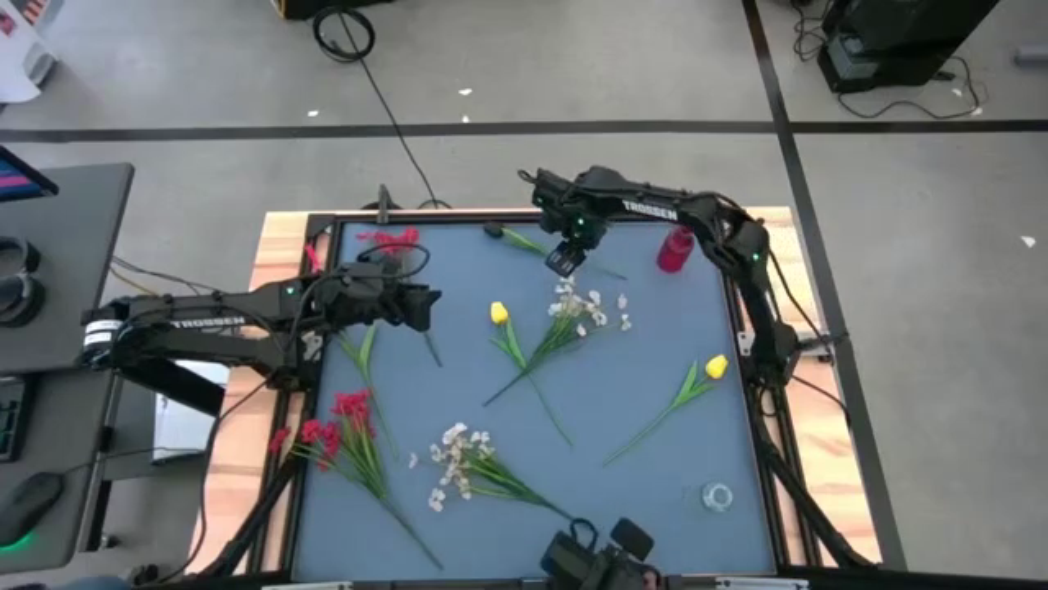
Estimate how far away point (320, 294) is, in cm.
76.2
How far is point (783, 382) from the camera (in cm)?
93.9
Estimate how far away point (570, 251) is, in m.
1.01
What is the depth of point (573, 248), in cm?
101.6
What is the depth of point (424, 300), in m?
0.81
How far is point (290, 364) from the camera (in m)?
0.90
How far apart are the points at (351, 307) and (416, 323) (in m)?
0.11
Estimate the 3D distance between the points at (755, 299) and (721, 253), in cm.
13.2
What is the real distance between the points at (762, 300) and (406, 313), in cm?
56.4
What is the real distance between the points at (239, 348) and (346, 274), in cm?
27.7
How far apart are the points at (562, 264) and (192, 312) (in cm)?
60.6
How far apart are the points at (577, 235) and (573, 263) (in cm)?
5.6
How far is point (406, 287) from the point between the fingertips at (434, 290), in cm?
4.9
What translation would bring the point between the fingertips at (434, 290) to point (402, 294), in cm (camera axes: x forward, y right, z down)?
-8.5, -3.9, 0.6
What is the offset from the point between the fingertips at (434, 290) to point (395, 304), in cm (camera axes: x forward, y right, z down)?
-8.6, -5.0, 2.2
